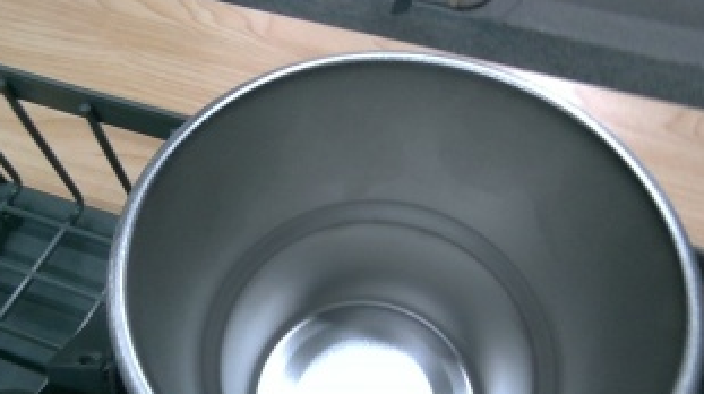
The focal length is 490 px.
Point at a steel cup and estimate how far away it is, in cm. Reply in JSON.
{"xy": [401, 322], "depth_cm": 12.0}
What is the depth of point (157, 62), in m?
0.292
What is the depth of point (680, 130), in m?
0.267
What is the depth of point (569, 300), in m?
0.078
